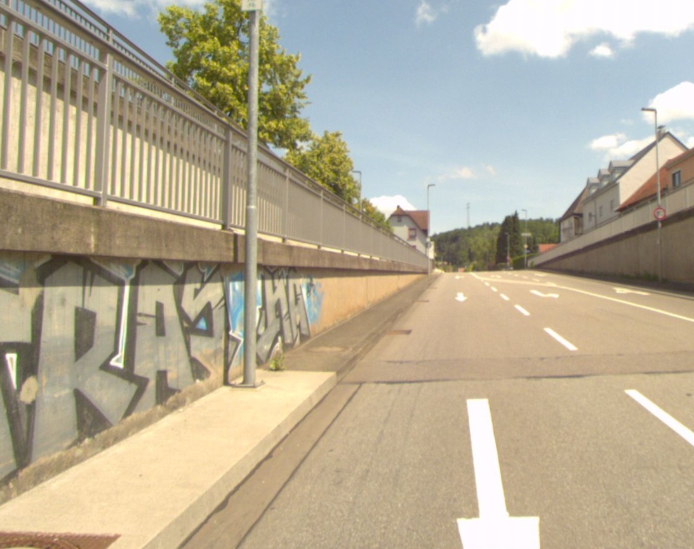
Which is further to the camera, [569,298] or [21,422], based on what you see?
[569,298]

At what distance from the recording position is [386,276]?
21831mm

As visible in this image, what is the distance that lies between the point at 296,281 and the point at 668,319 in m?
9.32

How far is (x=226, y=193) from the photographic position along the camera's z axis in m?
7.23

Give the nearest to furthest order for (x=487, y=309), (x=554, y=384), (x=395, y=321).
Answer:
1. (x=554, y=384)
2. (x=395, y=321)
3. (x=487, y=309)

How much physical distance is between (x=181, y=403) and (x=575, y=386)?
466 cm

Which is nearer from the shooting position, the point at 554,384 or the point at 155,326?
the point at 155,326

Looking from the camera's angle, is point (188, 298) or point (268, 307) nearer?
point (188, 298)

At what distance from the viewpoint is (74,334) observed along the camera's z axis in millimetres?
4462

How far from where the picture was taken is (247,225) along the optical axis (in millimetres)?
6748

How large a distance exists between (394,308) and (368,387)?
34.5 ft

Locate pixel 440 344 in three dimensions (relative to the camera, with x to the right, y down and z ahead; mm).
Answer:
(1983, 1385, 11459)

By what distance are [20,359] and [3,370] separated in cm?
15

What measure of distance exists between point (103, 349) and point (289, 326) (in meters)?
4.94

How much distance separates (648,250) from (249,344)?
26.8 m

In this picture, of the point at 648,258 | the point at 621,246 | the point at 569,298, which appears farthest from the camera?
the point at 621,246

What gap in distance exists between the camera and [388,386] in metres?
7.84

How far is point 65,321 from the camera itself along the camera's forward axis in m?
4.36

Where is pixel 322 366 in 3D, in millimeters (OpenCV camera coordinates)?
(-253, 1354, 8714)

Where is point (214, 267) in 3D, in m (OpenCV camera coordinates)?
(-1.31, -0.08, 6.47)

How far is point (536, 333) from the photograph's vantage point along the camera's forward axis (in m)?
12.2

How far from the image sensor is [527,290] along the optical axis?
2630cm

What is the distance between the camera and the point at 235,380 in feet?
23.9
